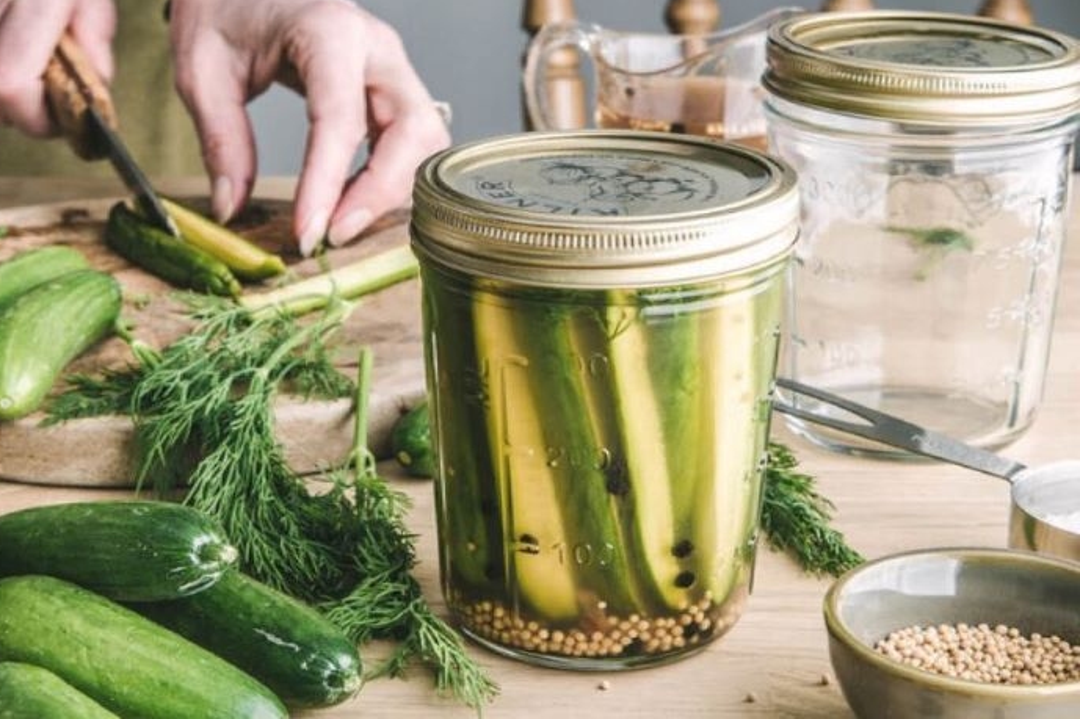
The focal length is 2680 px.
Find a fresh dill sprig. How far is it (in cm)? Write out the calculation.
Location: (264, 491)
Edge pixels: (138, 343), (480, 704)
Size in pixels = √((480 - 138)² + (704 - 343)²) = 497 px
Actual size ≈ 14.2 cm
Distance from the camera = focal length · actual size / size in pixels = 2680 · 14.2 / 497 = 76.6 cm
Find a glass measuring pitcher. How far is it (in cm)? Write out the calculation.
Location: (662, 77)
Edge pixels: (524, 74), (759, 83)
Size in pixels = √((759 - 524)² + (83 - 74)²) = 235 px
Actual size ≈ 8.9 cm
Distance from the camera = focal length · actual size / size in pixels = 2680 · 8.9 / 235 = 101.5 cm
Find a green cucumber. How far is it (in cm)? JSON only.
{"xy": [112, 547], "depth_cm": 68.6}
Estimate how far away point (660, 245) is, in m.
0.645
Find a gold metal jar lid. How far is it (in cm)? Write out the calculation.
Location: (602, 209)
Edge pixels: (414, 209), (797, 209)
Size in pixels = 797 - 414 = 383 px
Actual size ≈ 9.5 cm
Distance from the camera = focal length · actual size / size in pixels = 2680 · 9.5 / 383 = 66.5 cm
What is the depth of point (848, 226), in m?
0.837
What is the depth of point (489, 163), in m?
0.705
